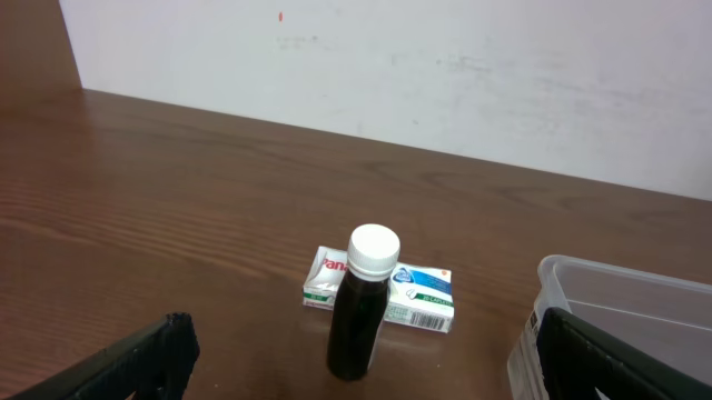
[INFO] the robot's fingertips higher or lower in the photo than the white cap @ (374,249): lower
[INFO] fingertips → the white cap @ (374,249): 111 mm
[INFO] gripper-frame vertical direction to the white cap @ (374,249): down
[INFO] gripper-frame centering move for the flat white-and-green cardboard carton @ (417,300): 48 mm to the right / 123 mm down
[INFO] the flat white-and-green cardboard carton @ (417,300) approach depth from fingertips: 149 mm
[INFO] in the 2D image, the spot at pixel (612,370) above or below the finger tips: below
